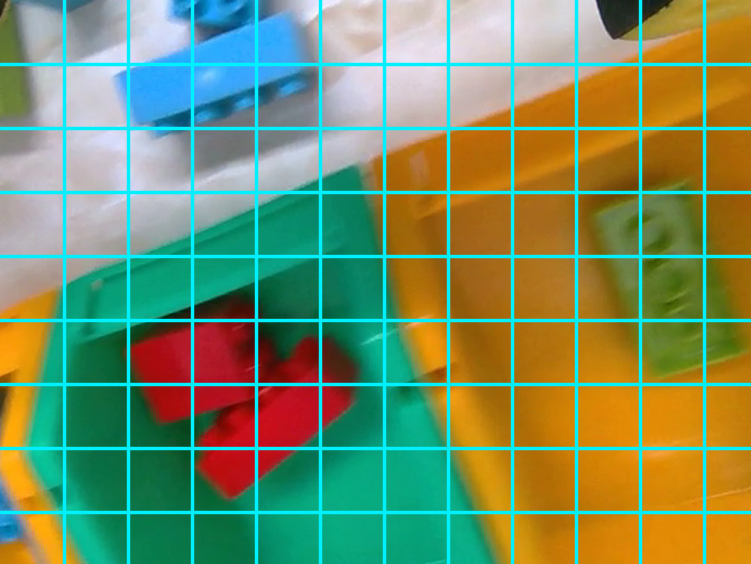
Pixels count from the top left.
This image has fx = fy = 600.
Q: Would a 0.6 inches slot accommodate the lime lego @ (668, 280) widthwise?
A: no
